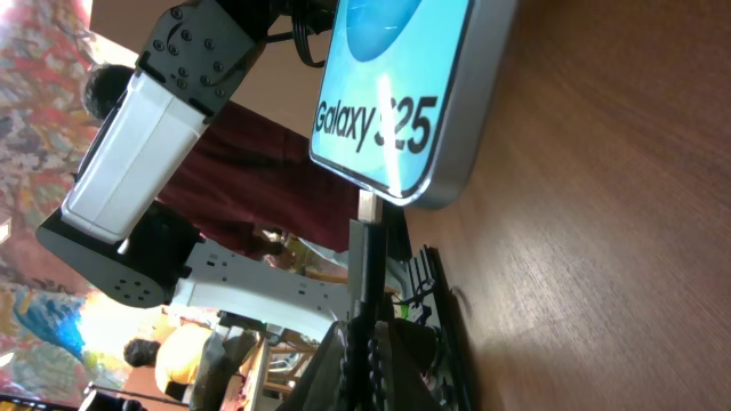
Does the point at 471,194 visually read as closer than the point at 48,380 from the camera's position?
Yes

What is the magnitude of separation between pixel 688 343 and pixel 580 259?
0.119 meters

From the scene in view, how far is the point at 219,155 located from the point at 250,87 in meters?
0.200

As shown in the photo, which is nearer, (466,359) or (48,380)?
(466,359)

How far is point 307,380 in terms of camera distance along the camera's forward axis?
6.4 centimetres

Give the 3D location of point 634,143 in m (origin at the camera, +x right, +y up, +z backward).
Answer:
(0.278, 0.063, -0.375)

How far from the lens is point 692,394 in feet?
0.850

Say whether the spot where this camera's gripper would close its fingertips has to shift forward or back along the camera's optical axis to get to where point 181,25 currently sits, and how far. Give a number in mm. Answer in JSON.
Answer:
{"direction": "forward", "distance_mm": 139}

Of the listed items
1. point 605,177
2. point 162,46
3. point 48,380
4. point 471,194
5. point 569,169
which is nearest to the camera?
point 162,46

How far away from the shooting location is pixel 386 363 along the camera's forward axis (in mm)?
68

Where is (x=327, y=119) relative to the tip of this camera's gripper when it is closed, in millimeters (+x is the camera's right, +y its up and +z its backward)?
(-9, 58, -4)

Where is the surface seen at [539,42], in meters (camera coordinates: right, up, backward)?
(0.293, 0.267, -0.608)

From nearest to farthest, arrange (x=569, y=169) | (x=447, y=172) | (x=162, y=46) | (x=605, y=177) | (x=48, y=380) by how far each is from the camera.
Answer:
1. (x=447, y=172)
2. (x=162, y=46)
3. (x=605, y=177)
4. (x=569, y=169)
5. (x=48, y=380)

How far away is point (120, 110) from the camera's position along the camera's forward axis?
272mm

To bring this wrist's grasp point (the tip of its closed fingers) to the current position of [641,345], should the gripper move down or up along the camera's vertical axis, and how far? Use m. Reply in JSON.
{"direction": "down", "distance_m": 0.080}

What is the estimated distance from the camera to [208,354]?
4.920ft

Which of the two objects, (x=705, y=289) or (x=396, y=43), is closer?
(x=396, y=43)

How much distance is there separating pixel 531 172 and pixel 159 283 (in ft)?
1.521

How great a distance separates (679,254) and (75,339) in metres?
4.042

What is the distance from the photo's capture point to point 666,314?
11.49 inches

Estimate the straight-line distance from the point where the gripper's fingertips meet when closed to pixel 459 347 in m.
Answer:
0.453

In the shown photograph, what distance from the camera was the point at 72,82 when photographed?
209.5 cm

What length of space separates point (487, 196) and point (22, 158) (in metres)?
2.916

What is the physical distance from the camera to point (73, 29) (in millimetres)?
1954

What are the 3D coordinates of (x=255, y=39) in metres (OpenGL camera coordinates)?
(-0.072, 0.111, -0.248)

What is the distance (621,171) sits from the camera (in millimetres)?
376

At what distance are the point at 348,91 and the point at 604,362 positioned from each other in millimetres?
356
